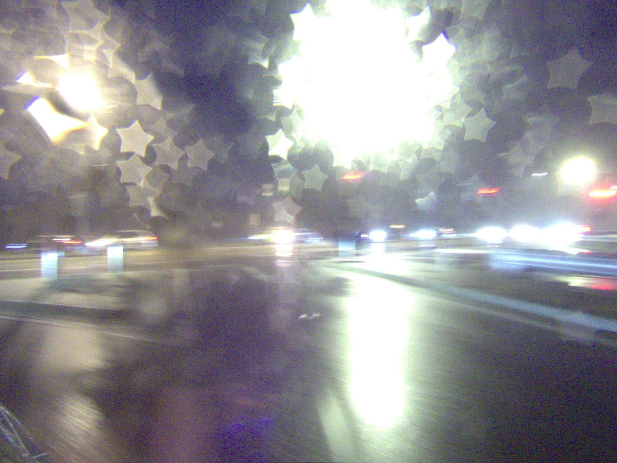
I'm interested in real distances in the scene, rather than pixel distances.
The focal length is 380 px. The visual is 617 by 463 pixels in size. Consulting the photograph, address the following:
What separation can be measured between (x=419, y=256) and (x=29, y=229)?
38.7 m

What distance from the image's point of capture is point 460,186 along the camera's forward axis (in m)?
21.7

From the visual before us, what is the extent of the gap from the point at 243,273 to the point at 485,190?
14832mm

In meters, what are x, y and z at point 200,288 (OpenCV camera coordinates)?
(-2.82, 1.45, 10.09)

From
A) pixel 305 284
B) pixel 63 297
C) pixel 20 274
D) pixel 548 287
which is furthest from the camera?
pixel 20 274

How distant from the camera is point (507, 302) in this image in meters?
6.66

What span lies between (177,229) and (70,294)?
138 ft

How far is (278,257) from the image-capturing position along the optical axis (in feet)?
68.3

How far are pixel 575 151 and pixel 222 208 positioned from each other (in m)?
39.2

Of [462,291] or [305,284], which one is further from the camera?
[305,284]

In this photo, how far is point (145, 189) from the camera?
49763 millimetres

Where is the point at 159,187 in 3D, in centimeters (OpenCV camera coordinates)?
(-2017, -575, 5217)

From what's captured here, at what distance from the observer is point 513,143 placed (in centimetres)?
2027

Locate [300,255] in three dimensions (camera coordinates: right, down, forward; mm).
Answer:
(-453, 1337, 21923)

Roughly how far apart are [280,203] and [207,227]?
1258 centimetres

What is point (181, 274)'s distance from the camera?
1380 centimetres

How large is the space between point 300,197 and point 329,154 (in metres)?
41.7

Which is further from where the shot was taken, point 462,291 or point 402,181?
point 402,181

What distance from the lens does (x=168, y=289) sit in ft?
33.8

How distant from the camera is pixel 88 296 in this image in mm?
8368

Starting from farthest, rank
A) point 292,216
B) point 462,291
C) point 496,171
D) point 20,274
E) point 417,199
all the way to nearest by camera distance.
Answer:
point 417,199
point 292,216
point 496,171
point 20,274
point 462,291

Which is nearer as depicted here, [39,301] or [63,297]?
[39,301]

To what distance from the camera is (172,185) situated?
51.2 metres
